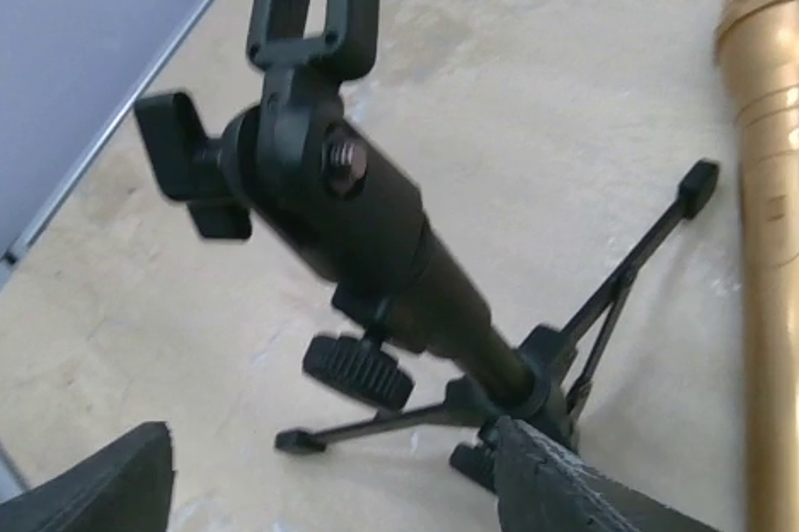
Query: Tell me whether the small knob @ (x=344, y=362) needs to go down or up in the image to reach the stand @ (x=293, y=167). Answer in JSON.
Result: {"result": "up"}
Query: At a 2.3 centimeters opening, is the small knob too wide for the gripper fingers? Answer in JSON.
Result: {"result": false}
